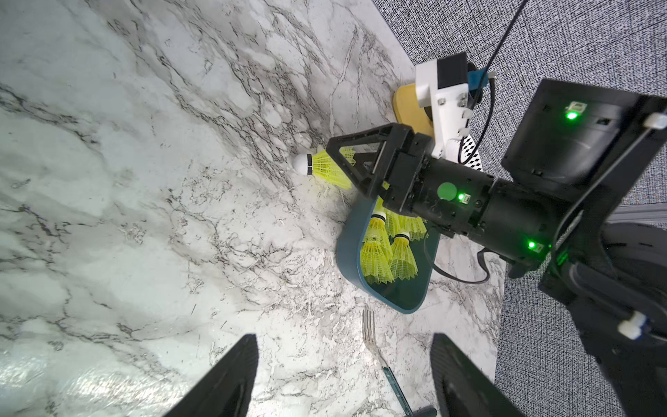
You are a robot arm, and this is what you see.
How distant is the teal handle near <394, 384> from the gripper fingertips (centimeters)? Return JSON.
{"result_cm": 38.5}
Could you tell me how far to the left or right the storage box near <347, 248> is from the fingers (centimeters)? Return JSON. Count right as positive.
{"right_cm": 1.1}
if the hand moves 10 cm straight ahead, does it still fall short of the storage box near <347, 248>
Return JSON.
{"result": true}
